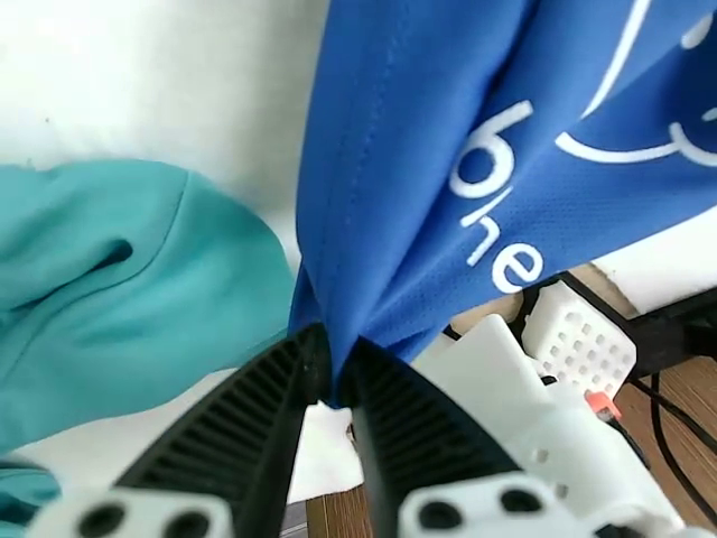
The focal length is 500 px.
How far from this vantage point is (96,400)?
16.9 cm

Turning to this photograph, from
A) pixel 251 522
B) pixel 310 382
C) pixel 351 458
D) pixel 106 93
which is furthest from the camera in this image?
pixel 351 458

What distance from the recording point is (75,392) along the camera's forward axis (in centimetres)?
16.7

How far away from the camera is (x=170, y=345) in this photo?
17.0 centimetres

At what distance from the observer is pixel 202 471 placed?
0.084 metres

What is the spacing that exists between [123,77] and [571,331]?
0.606ft

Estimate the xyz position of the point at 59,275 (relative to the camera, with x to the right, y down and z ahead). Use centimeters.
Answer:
(-8.4, 0.2, 14.4)

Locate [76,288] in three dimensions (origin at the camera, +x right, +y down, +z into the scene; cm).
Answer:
(-8.5, 0.6, 15.3)

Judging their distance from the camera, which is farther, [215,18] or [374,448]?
[215,18]

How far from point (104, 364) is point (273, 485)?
3.86 inches

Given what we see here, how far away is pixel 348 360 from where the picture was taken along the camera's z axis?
0.411ft

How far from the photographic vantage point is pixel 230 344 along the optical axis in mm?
178

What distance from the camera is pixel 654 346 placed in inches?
9.43

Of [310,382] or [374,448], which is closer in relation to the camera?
[374,448]

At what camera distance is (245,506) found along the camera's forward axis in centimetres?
7.9

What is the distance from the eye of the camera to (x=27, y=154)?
5.87 inches

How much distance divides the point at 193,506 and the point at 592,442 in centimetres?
10.3

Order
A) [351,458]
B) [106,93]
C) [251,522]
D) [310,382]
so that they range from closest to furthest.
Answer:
[251,522] < [310,382] < [106,93] < [351,458]

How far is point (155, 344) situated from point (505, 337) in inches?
4.59

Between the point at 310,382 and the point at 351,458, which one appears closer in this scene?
the point at 310,382

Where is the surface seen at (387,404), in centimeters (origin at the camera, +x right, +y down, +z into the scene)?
(0.6, 2.8, 10.3)

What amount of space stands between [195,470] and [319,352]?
1.77 inches

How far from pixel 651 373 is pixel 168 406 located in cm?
22.6
